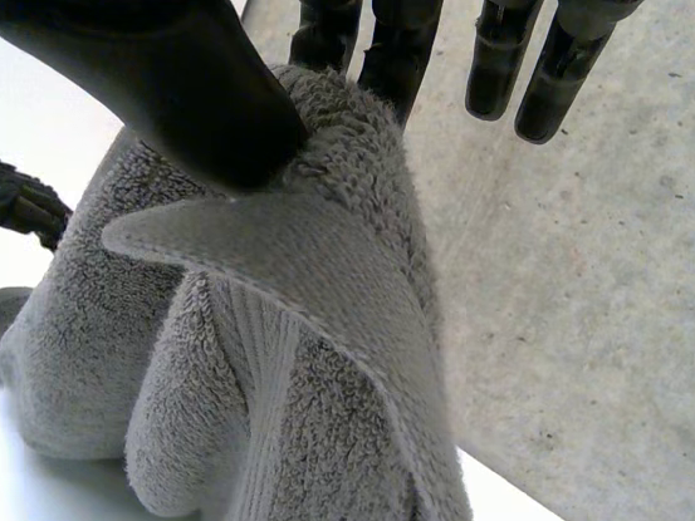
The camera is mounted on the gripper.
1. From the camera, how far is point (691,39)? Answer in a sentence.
In this image, the depth of point (691,39) is roughly 54.0cm.
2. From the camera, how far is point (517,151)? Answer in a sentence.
In this image, the depth of point (517,151) is roughly 64.2cm.
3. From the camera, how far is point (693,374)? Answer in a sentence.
In this image, the depth of point (693,374) is roughly 52.7cm.
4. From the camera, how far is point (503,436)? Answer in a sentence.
In this image, the depth of point (503,436) is roughly 63.3cm.
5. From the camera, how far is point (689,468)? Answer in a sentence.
In this image, the depth of point (689,468) is roughly 52.6cm.
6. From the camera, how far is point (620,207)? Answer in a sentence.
In this image, the depth of point (620,207) is roughly 57.3cm.
